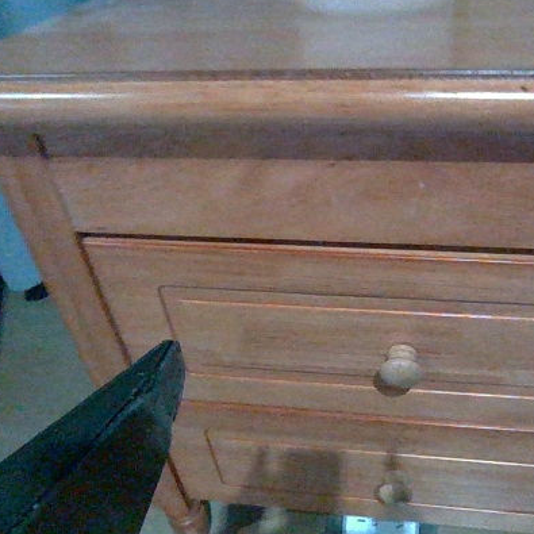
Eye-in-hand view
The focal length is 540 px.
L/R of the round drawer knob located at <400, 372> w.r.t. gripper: right
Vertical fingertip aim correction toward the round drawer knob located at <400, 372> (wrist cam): down
